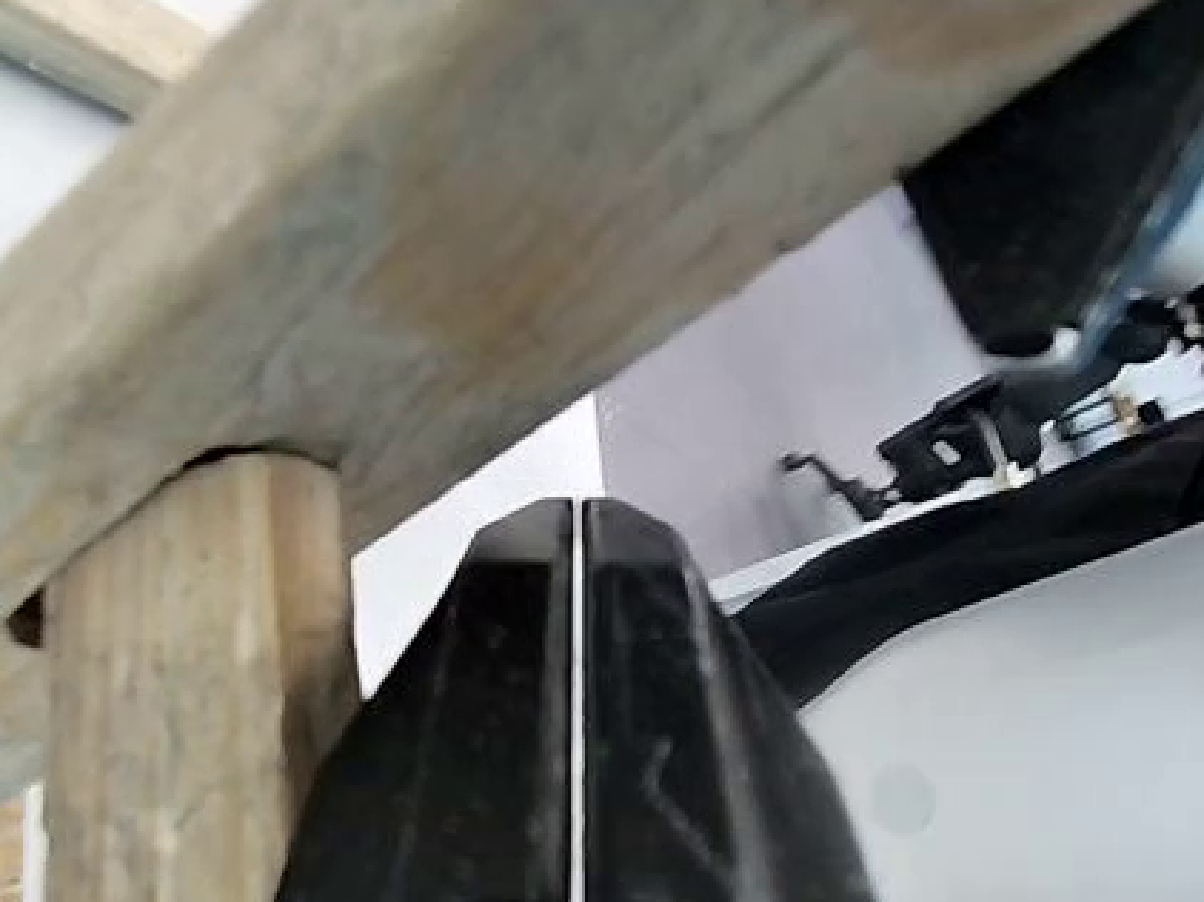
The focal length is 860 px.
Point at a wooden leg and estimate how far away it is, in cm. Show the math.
Position in the image: (198, 646)
Endpoints: (49, 756), (320, 756)
Size in the image = 320 - 49 = 271 px
Real size ≈ 2.3 cm
Distance from the camera = focal length * real size / size in the image = 860 * 2.3 / 271 = 7.3 cm
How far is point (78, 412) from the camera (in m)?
0.066
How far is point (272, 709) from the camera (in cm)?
6.5
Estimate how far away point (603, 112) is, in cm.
5.8
